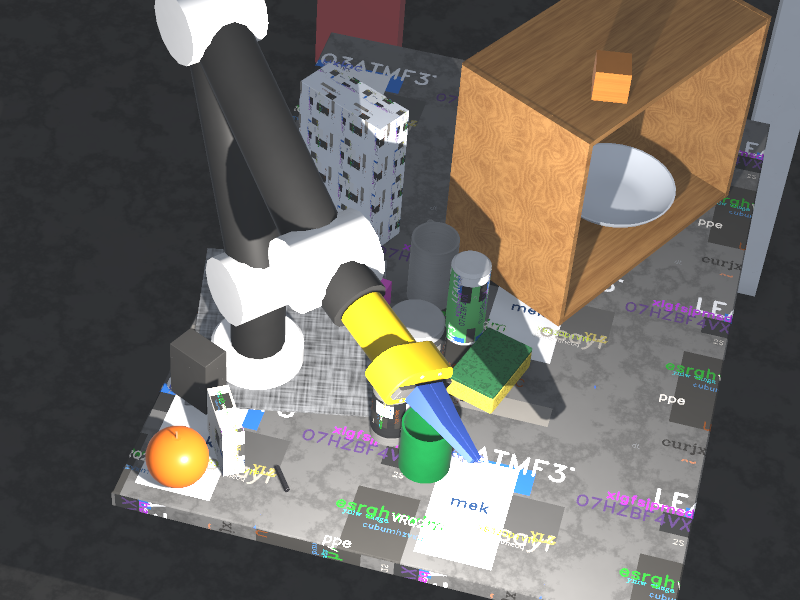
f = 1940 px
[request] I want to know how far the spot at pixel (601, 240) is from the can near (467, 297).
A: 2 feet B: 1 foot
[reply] B
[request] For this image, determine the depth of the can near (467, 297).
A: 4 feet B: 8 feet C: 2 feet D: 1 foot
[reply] B
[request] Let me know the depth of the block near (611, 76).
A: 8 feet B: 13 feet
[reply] A
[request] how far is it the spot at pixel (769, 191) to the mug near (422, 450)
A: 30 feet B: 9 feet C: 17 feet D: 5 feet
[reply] D
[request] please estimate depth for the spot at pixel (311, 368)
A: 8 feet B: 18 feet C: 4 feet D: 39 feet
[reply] A
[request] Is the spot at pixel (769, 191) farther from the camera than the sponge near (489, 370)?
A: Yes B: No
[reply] A
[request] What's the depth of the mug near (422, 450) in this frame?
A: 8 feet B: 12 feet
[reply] A
